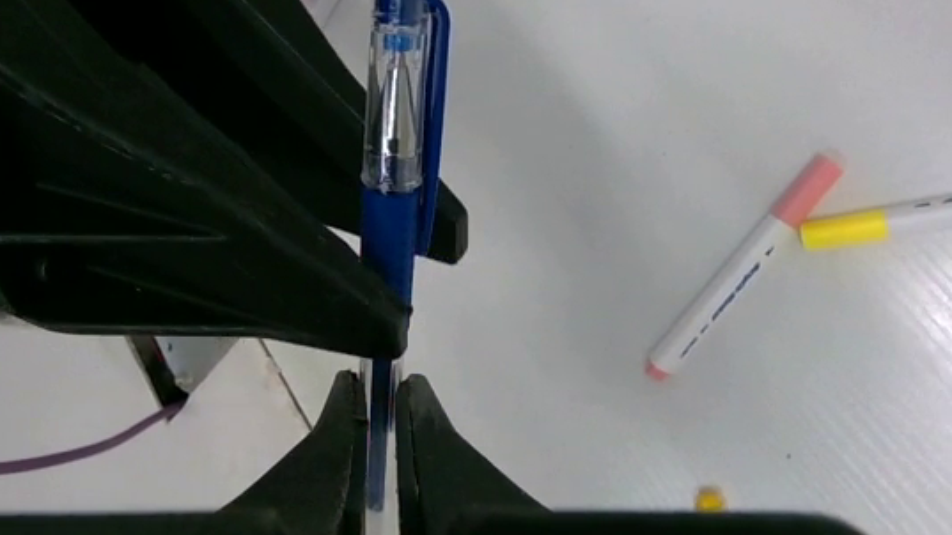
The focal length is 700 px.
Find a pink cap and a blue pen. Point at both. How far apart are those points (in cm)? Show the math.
Pink cap: at (823, 170), depth ≈ 29.4 cm
Blue pen: at (410, 15), depth ≈ 11.0 cm
Gap across the image ≈ 18.0 cm
Depth gap = 29.4 - 11.0 = 18.4 cm
Distance = √(gap across the image² + depth gap²) = √(18.0² + 18.4²) = 25.7 cm
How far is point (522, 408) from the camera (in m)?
0.383
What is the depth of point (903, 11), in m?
0.278
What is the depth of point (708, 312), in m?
0.323
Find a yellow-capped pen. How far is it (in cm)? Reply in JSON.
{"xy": [926, 215], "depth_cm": 27.3}
